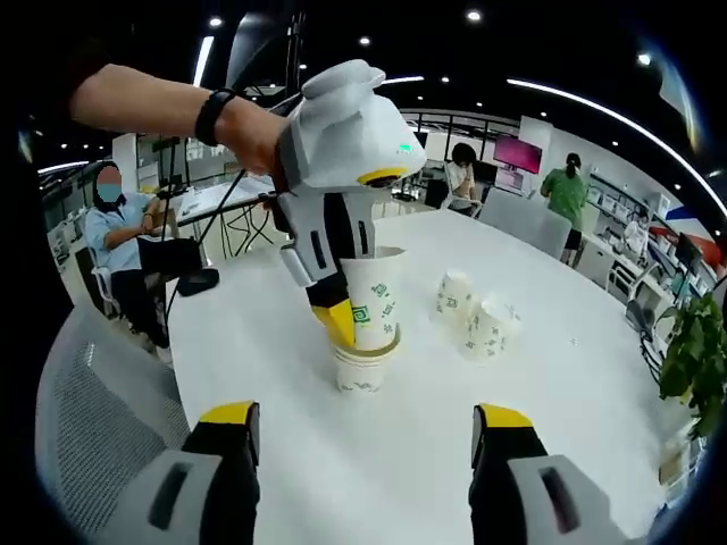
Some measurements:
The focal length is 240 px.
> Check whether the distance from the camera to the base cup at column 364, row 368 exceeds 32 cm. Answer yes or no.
no
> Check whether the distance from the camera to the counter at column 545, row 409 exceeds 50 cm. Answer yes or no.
no
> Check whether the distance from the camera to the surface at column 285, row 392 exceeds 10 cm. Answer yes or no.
yes
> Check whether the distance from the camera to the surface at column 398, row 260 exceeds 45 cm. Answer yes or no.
no
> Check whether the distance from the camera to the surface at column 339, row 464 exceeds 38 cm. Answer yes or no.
no
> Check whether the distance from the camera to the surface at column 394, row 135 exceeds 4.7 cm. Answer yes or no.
yes
